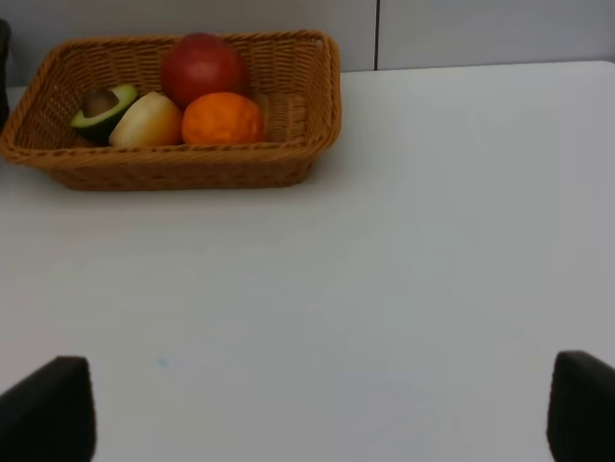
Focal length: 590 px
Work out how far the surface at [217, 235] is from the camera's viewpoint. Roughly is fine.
The surface at [217, 235] sits about 50 cm away.
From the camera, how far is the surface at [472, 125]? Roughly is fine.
Close to 59 cm.
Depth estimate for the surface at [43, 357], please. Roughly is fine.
Somewhere near 42 cm.
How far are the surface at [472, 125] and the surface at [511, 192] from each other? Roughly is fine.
About 10 cm, straight-line.
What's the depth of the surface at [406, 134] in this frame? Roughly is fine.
The surface at [406, 134] sits about 58 cm away.
